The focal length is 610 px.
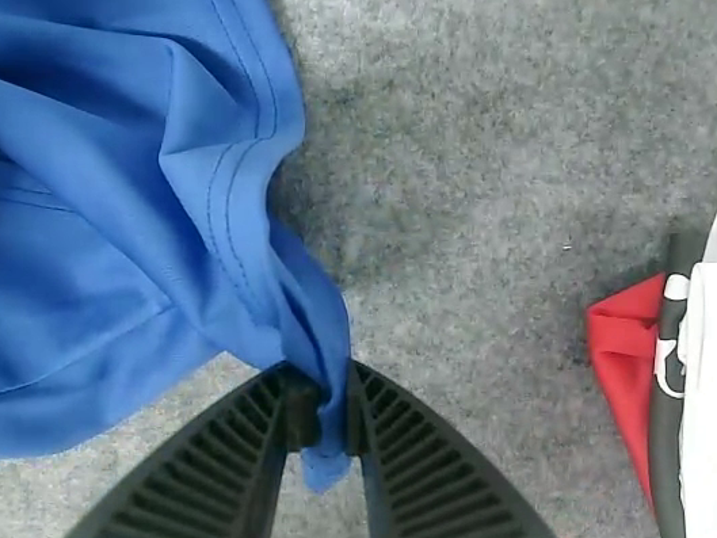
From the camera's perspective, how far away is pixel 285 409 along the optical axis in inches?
4.78

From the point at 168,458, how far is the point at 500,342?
0.18 m

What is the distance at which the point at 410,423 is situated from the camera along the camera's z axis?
11.2 cm

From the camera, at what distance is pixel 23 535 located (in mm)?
268

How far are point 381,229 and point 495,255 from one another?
0.155 ft

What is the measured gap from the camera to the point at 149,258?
0.19m

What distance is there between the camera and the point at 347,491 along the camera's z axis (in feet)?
0.87

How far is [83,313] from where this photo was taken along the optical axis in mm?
212

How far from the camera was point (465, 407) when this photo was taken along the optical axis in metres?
0.25

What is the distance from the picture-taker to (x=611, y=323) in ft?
0.77

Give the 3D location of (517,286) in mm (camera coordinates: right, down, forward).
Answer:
(64, 7, 247)

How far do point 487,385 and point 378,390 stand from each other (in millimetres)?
137

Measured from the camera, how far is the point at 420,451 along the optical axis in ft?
0.34

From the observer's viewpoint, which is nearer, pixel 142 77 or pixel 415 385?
pixel 142 77

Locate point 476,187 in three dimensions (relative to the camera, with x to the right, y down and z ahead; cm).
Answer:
(4.6, -3.2, 23.9)

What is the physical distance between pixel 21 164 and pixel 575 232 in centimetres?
19.9

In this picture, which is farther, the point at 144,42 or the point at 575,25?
the point at 575,25

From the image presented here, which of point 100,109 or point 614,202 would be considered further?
point 614,202

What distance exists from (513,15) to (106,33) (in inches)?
5.67

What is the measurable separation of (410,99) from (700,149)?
11.9cm

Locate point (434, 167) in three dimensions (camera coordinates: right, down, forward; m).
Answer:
(0.029, -0.039, 0.236)
